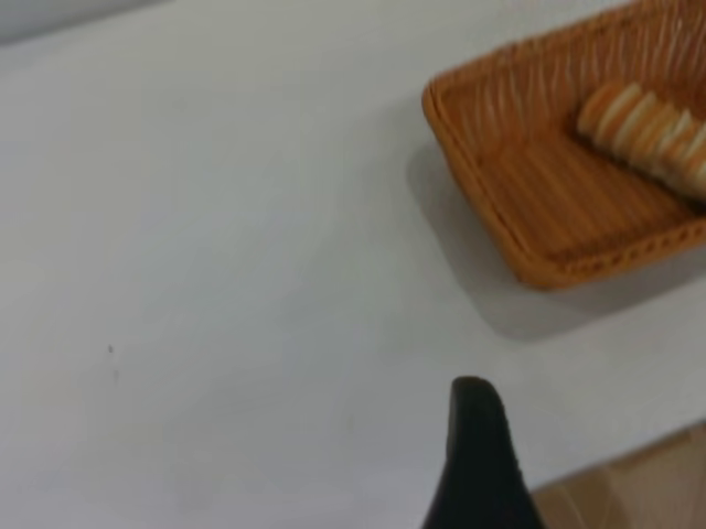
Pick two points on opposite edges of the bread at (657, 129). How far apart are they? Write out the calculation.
Real span ~ 5.4 cm
Opposite edges: (636, 167), (671, 104)
Span in the image = sqrt((671 - 636)**2 + (167 - 104)**2) = 72 px
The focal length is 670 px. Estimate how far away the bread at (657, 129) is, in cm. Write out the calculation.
Distance from the camera = focal length * real span / span in the image = 670 * 5.4 / 72 = 50.3 cm
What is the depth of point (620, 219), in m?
0.53
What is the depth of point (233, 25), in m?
0.68
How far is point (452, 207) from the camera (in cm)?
56.3
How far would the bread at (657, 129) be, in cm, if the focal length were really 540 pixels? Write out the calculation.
Distance from the camera = focal length * real span / span in the image = 540 * 5.4 / 72 = 40.5 cm
